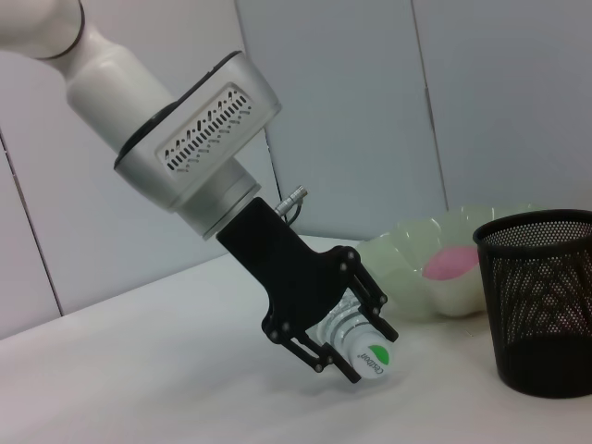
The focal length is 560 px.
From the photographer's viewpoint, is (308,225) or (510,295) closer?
(510,295)

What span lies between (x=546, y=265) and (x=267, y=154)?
0.699 meters

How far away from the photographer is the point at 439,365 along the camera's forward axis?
432 mm

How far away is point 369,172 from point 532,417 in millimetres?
482

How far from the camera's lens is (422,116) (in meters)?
0.676

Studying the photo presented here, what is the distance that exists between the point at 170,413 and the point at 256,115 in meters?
0.261

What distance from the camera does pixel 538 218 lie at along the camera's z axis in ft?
1.323

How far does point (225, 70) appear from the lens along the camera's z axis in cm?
32.9

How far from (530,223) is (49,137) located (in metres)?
0.657

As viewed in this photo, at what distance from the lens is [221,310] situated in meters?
0.677

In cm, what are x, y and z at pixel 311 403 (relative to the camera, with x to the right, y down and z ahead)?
(0.7, 13.5, 42.0)

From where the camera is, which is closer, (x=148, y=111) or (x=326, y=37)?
(x=148, y=111)

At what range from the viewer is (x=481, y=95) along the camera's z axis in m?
0.600

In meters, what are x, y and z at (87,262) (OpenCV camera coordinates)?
(-0.316, 0.057, 0.830)

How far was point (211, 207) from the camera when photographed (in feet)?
1.207

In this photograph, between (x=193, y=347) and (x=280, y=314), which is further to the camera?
(x=193, y=347)

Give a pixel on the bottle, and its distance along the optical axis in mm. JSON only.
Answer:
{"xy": [363, 350], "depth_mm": 410}

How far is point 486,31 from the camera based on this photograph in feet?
1.877
